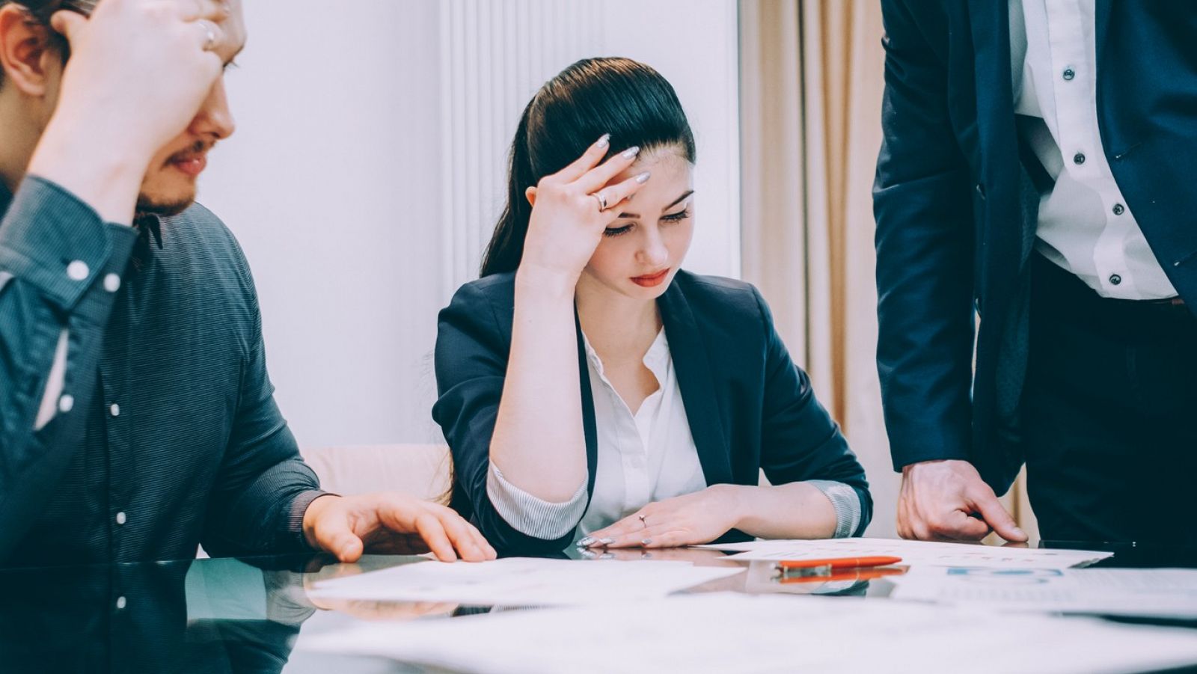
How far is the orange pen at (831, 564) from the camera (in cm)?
77.9
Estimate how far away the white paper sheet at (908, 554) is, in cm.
88.5
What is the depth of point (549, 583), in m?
0.745
